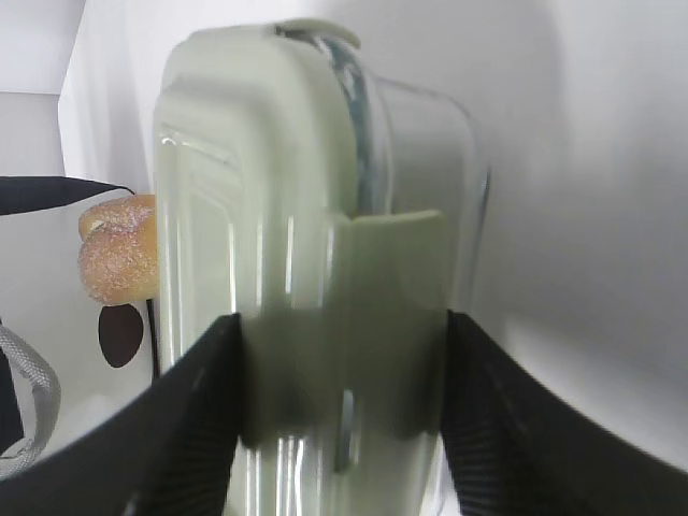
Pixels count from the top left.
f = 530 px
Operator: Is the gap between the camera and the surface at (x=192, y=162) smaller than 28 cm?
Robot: Yes.
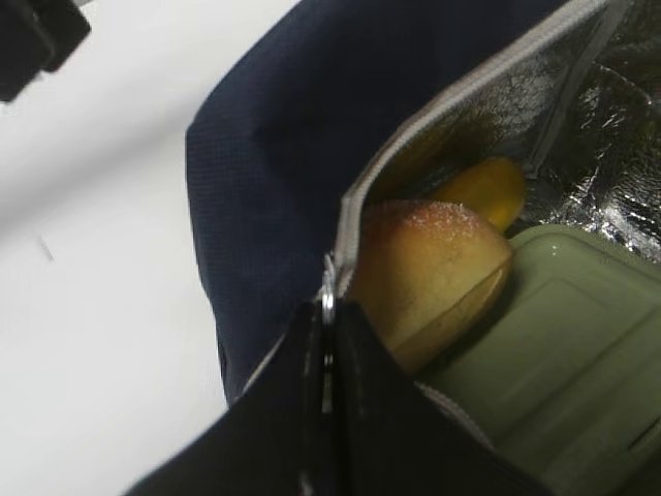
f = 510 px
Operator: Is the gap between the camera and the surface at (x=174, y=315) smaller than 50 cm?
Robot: Yes.
